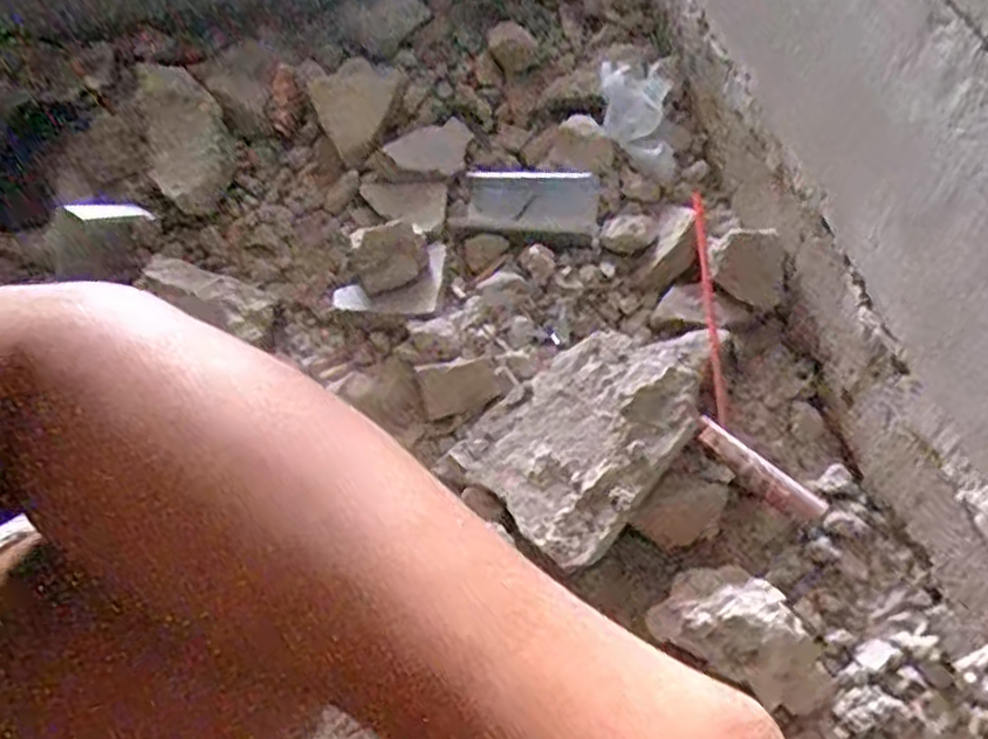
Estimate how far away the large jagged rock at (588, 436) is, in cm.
65.8
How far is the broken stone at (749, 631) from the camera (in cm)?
57.7
